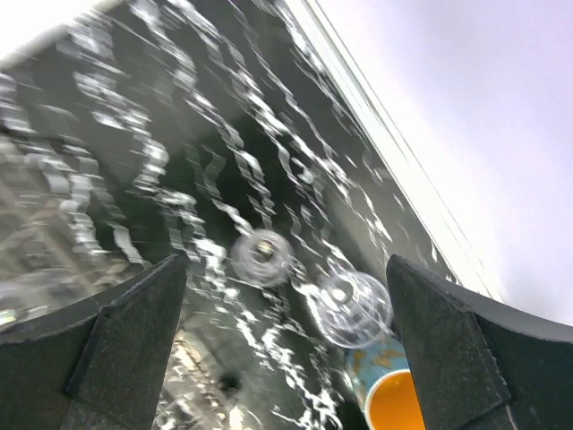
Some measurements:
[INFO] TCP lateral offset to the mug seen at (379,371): Right by 0.098 meters.
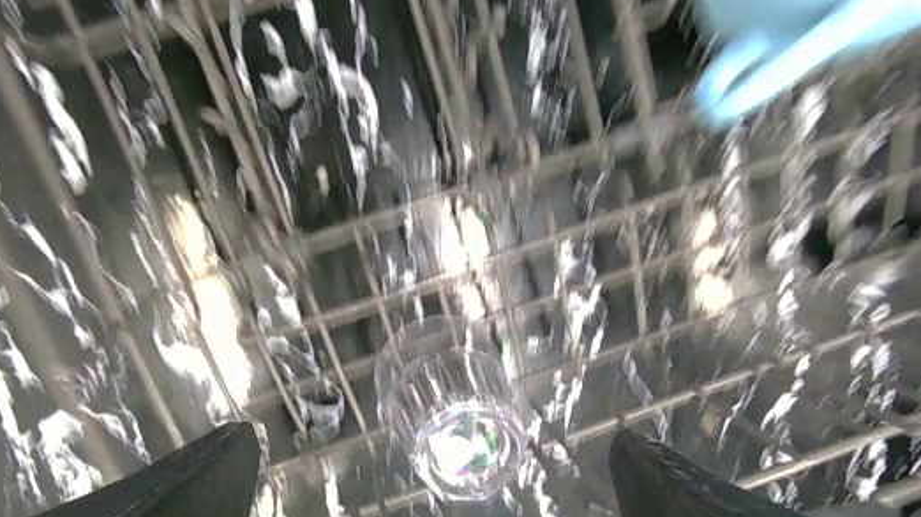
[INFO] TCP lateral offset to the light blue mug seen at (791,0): Right by 0.134 meters.
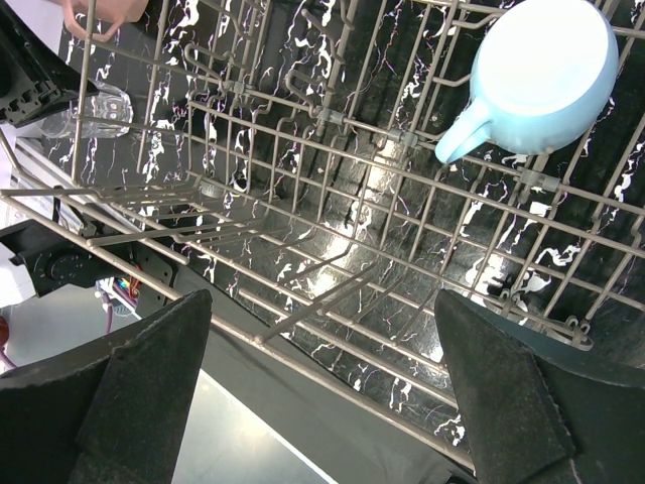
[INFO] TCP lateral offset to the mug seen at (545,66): Right by 0.111 meters.
